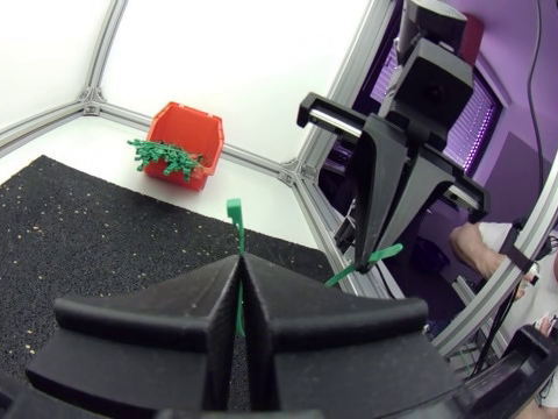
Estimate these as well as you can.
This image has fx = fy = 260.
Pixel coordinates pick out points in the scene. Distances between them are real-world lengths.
| pixel (78, 37)–pixel (335, 361) distance | 768 millimetres |
| the red box seen at (184, 139) distance to camera | 625 millimetres |
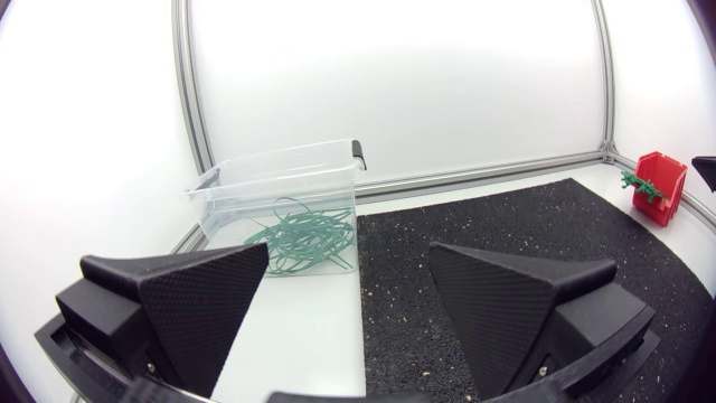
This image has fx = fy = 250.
| pixel (256, 105)–pixel (324, 225) distance | 387 millimetres |
| the bin seen at (281, 185) distance to camera | 306 millimetres |
